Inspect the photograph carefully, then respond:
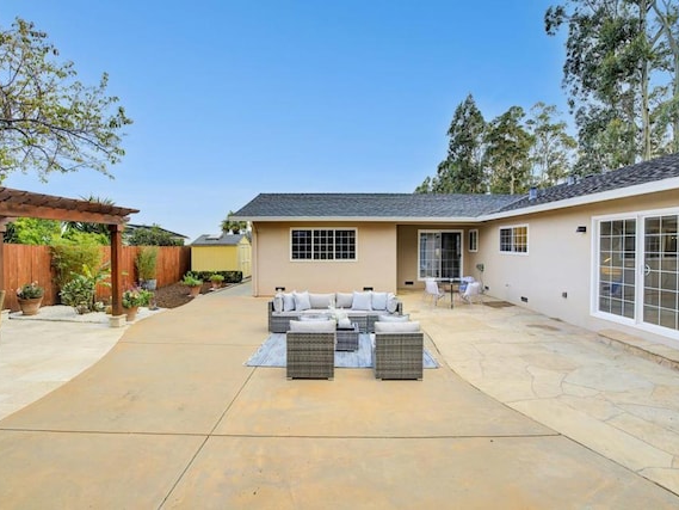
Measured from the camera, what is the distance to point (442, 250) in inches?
622

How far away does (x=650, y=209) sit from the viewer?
691cm

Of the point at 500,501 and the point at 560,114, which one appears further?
the point at 560,114

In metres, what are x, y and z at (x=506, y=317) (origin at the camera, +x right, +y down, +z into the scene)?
(4.36, 1.62, 9.78)

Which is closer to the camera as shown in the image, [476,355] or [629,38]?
[476,355]

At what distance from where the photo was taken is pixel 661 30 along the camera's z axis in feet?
62.7

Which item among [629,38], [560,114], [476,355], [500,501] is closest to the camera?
[500,501]

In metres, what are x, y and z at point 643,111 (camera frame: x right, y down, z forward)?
(15.69, -7.39, 19.36)

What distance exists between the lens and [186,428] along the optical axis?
3912 mm

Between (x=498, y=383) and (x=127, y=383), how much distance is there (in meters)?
5.19

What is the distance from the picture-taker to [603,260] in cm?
809

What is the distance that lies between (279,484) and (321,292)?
10.7 m

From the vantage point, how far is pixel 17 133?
30.8 feet

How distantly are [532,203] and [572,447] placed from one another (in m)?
8.67

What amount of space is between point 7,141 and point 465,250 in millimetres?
15365

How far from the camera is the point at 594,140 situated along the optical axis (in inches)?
850

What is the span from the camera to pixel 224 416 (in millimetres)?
4205

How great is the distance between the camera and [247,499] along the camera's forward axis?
2792 millimetres

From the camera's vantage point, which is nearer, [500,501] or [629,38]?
[500,501]

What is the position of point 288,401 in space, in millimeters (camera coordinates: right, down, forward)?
(-638, 1823, 4642)

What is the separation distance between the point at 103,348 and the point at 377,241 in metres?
9.17

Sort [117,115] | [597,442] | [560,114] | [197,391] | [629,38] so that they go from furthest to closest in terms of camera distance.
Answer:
[560,114], [629,38], [117,115], [197,391], [597,442]

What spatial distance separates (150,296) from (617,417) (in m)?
10.9
